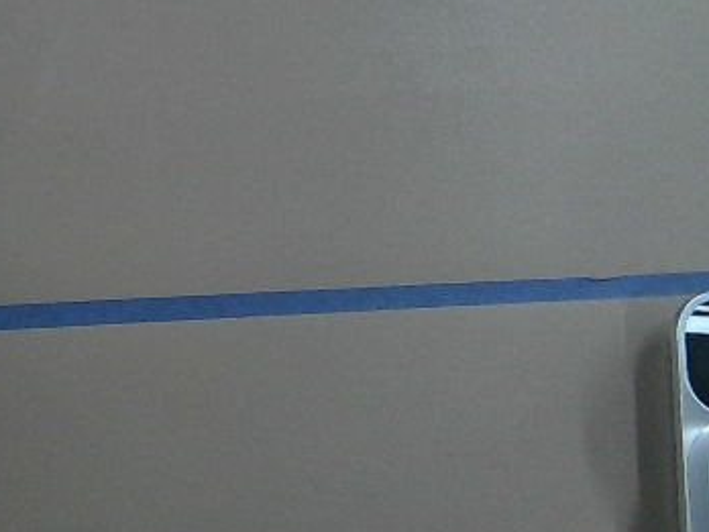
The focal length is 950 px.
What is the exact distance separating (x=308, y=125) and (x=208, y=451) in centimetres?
14.4

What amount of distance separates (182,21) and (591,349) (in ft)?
0.741

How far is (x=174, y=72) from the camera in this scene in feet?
1.304

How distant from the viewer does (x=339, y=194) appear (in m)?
0.407

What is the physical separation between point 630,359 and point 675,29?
0.523ft

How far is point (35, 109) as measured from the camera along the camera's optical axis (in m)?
0.378

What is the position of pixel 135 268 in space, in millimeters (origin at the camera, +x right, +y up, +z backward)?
(-89, -1, -377)

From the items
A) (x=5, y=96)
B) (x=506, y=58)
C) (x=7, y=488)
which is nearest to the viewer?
(x=7, y=488)

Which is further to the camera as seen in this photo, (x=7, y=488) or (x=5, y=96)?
(x=5, y=96)

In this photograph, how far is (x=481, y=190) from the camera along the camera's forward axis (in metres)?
0.425

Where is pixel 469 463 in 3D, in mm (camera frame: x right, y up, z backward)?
(47, -81, -399)

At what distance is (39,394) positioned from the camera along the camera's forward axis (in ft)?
1.175

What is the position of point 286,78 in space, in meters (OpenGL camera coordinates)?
(-0.030, 0.081, -0.410)

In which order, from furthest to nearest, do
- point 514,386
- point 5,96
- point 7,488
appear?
point 514,386 → point 5,96 → point 7,488

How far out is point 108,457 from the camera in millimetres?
361

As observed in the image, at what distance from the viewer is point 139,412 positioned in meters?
0.367

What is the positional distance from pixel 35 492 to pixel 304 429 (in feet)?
0.355

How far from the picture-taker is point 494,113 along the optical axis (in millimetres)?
433

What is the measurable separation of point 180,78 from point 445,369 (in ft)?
0.545

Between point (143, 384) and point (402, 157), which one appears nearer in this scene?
point (143, 384)

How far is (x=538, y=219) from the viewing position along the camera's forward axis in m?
0.429

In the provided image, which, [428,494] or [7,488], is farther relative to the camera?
[428,494]

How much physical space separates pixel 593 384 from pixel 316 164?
15.1 cm
